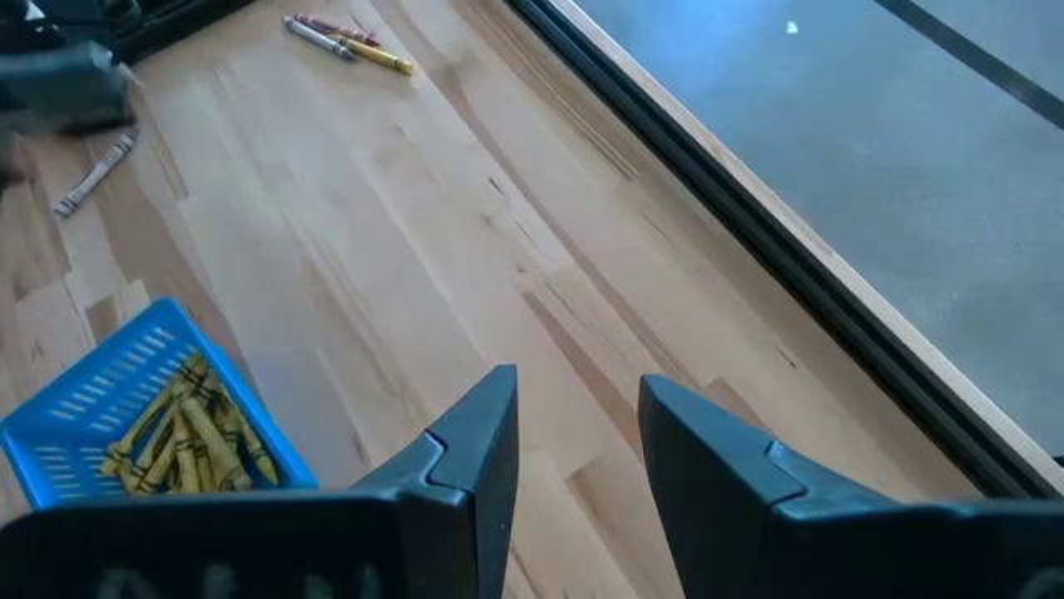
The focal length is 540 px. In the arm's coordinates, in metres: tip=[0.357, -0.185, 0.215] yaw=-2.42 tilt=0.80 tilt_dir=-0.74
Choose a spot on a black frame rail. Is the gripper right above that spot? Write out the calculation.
Black frame rail: at (999, 471)
Going straight down, the gripper lands at: (605, 496)
Gap right in the picture ≈ 0.210 m
Gap up in the picture ≈ 0.008 m
Picture right, in the arm's axes = (cos(yaw), sin(yaw)) = (cos(-2.42), sin(-2.42)) = (-0.751, -0.661)
Picture up, in the arm's axes = (-sin(yaw), cos(yaw)) = (0.661, -0.751)
Move = gap right × picture right + gap up × picture up = 0.210 × (-0.751, -0.661) + 0.008 × (0.661, -0.751) = (-0.152, -0.145) m
Target = tip + move = (0.357, -0.185) + (-0.152, -0.145) = (0.205, -0.330) m
Distance to move = √((-0.152)² + (-0.145)²) = 0.210 m
Lined up (within 0.02 m)? 0.210 ≥ 0.02, so no
